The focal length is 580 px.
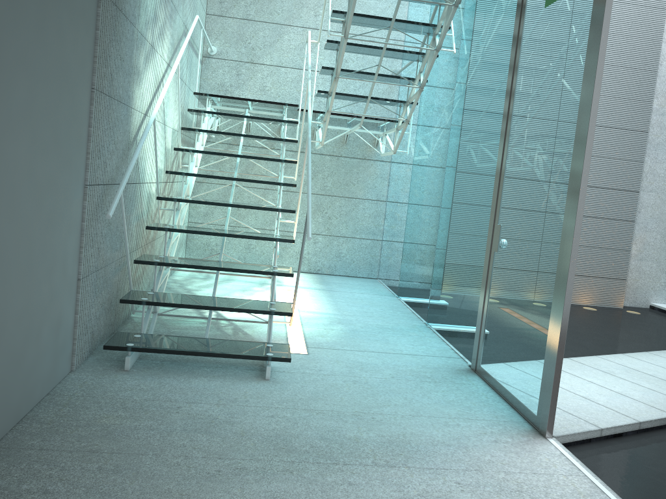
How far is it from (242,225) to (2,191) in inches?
160

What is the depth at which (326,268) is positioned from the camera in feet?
19.3

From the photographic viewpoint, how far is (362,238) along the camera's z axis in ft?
19.4

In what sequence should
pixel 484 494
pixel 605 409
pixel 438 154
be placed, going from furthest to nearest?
pixel 438 154, pixel 605 409, pixel 484 494

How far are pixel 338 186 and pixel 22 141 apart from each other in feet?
13.7

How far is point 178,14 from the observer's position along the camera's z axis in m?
4.13

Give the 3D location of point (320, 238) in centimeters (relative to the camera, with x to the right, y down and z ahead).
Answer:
(-13, 9, 586)

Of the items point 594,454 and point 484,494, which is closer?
point 484,494

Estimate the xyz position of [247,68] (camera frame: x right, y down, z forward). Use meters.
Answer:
(-0.84, -1.57, 5.63)

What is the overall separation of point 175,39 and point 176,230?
5.35 feet

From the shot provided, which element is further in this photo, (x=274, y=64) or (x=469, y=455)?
(x=274, y=64)

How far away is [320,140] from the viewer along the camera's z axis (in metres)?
4.95

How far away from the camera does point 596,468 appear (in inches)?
87.5

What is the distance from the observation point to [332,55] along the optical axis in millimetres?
5710

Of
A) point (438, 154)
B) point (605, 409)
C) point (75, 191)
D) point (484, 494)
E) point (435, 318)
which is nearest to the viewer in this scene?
point (484, 494)

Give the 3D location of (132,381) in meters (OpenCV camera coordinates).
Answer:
(-0.85, 0.65, 2.45)

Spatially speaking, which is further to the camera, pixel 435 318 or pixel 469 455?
pixel 435 318

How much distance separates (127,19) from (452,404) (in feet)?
7.80

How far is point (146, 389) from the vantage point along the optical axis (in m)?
2.38

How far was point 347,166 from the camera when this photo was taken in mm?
5822

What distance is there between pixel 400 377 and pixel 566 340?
203cm

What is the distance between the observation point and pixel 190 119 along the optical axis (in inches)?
206

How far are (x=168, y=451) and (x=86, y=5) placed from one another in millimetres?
1692
